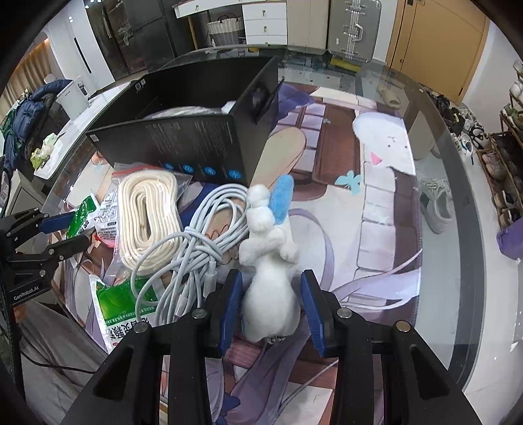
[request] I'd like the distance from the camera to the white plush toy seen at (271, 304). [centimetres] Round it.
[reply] Estimated at 10cm.
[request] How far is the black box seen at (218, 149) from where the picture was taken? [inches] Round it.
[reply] 5in, roughly.
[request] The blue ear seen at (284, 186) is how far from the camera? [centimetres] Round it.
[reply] Estimated at 12cm.
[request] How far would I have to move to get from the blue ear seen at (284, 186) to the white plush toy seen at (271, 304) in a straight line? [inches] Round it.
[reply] Around 3in, point to point.
